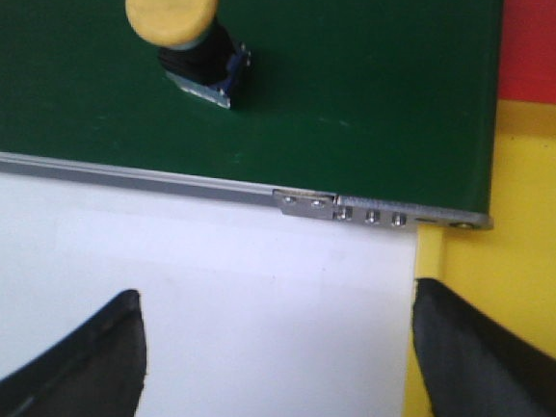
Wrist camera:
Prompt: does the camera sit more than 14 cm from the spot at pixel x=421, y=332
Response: no

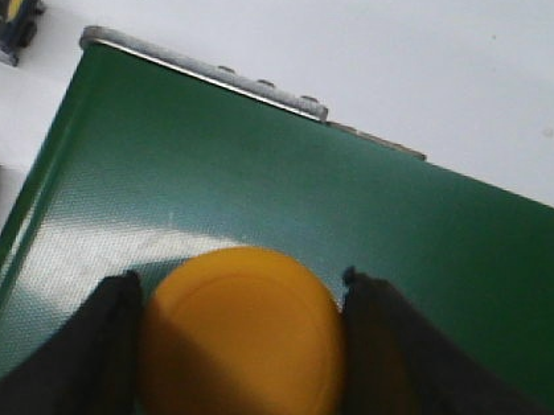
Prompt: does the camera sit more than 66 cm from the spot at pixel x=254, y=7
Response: no

